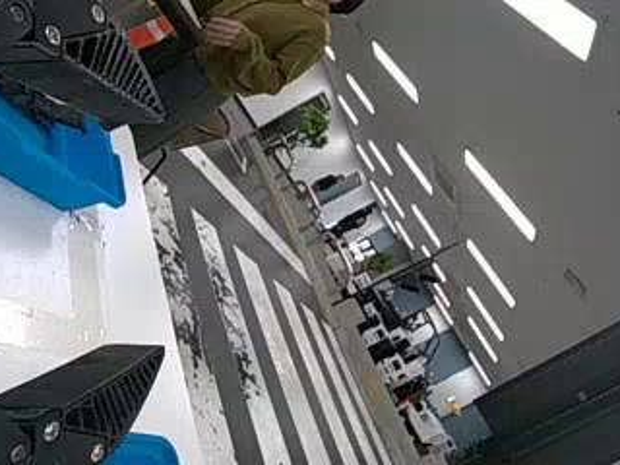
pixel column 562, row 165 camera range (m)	3.24
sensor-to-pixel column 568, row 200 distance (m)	3.42
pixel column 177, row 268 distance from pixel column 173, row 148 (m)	0.80
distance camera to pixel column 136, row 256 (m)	0.69
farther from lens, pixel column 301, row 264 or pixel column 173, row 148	pixel column 301, row 264
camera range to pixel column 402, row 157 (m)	7.18
